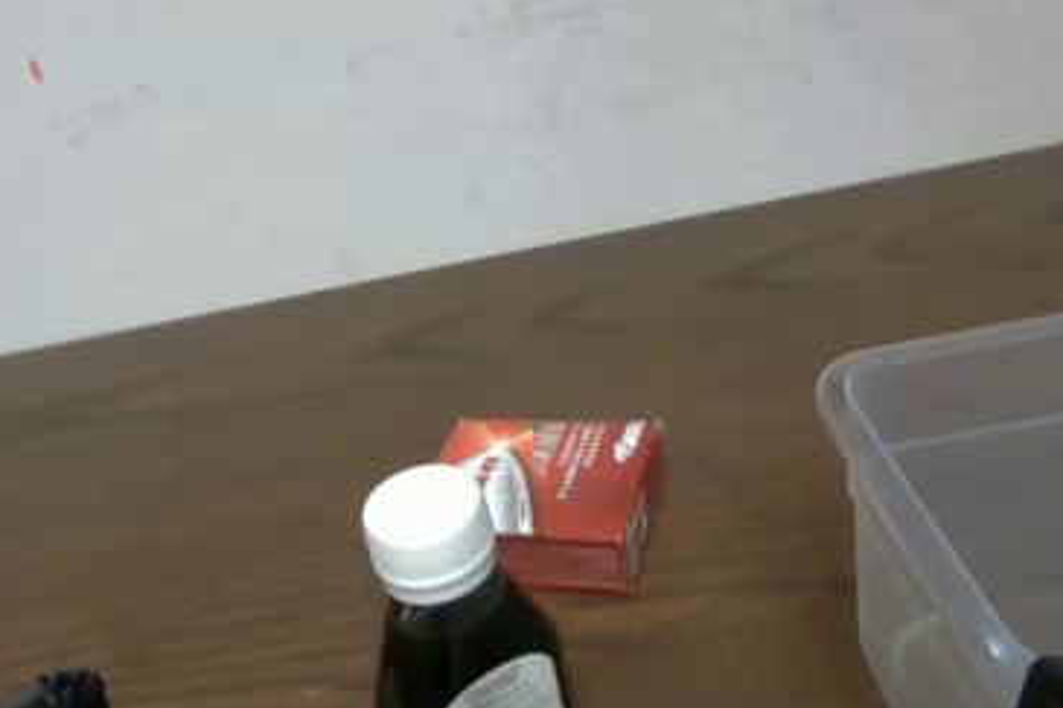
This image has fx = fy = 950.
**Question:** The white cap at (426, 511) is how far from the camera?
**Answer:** 22.2 centimeters

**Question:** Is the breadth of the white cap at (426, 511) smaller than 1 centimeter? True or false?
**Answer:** False

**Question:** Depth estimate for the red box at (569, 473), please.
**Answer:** 35.1 centimeters

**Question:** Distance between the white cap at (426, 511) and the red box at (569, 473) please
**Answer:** 13.4 centimeters

